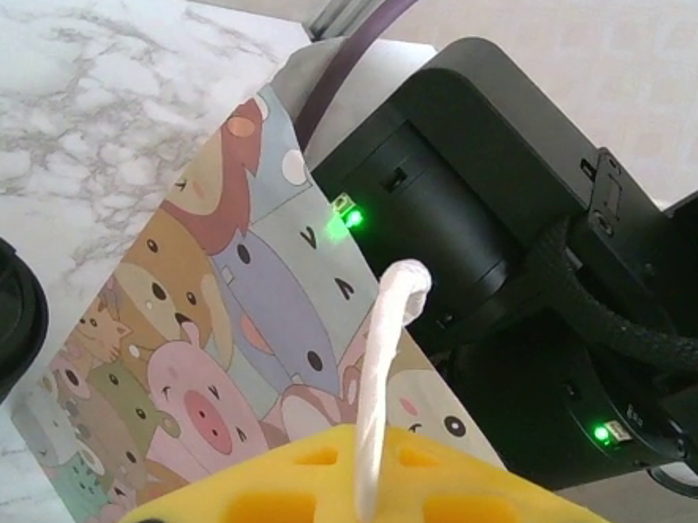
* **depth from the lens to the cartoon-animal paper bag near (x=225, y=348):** 20 centimetres.
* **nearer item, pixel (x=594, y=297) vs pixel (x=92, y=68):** Pixel (x=594, y=297).
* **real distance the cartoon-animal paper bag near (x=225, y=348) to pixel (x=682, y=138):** 52 centimetres.
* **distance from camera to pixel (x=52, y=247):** 39 centimetres.
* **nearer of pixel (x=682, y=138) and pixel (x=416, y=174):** Pixel (x=416, y=174).
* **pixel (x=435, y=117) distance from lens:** 14 centimetres.
